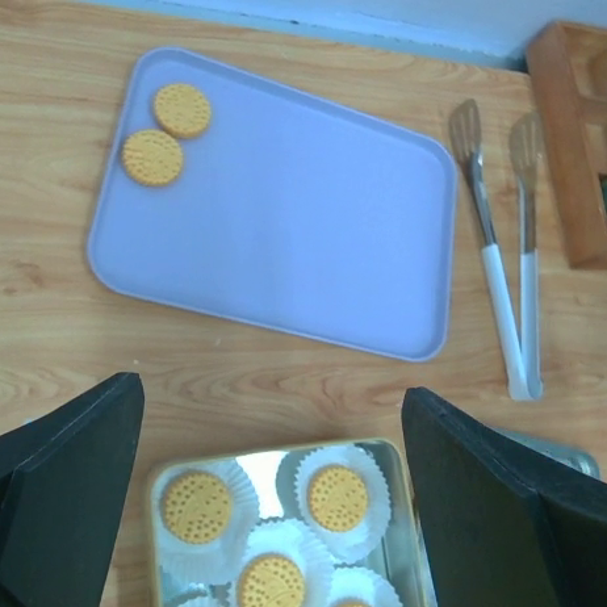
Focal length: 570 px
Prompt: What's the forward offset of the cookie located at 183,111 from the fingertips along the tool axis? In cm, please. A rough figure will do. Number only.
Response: 35

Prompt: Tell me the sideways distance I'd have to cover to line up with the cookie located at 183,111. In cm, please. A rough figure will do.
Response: left by 8

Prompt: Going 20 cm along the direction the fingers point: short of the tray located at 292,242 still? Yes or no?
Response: Yes.

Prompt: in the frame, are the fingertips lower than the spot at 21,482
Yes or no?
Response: No.

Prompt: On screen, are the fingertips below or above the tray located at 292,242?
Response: Below.

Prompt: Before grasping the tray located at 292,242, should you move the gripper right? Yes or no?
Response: Yes.

